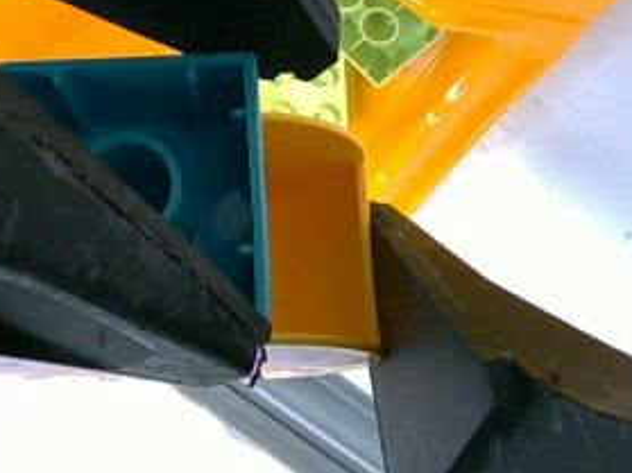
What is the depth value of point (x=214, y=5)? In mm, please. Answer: 96 mm
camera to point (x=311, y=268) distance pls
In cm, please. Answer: 11 cm
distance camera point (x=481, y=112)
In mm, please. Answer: 285 mm
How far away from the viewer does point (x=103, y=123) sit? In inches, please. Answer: 4 in
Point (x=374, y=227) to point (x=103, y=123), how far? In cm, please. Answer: 4 cm
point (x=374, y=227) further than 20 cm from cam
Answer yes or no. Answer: no
